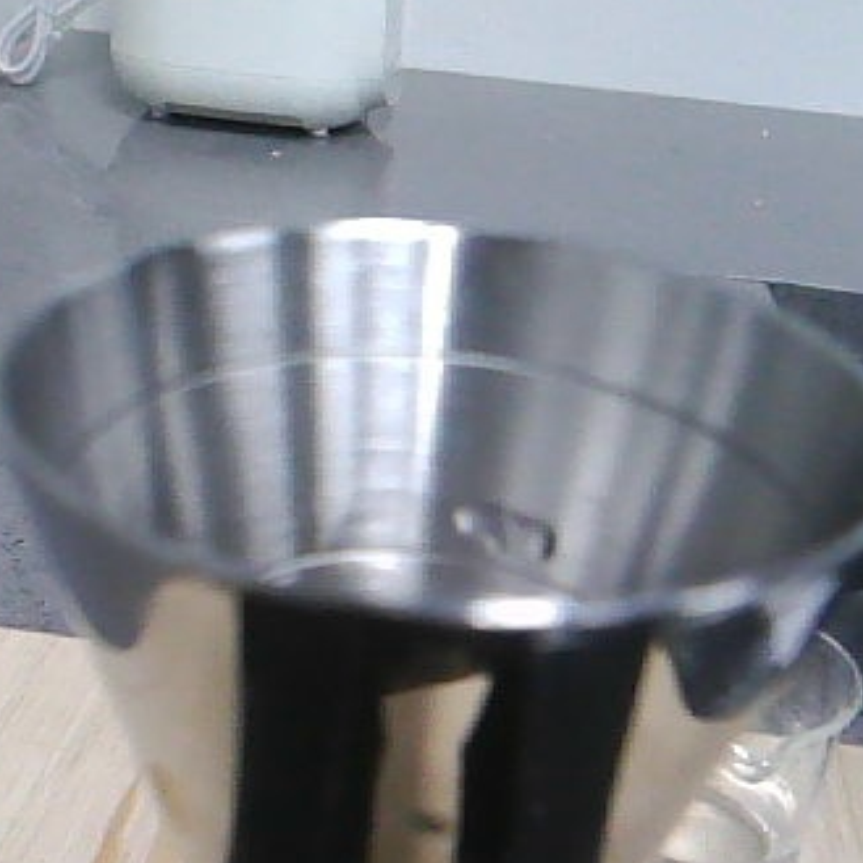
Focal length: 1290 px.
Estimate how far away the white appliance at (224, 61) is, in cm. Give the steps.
True size ≈ 21.2 cm
Opposite edges: (114, 61), (397, 61)
Size in the image = 397 - 114 = 283 px
Distance from the camera = focal length · true size / size in the image = 1290 · 21.2 / 283 = 96.6 cm
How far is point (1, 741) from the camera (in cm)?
30.4
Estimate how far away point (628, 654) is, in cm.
6.1
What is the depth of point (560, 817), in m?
0.07
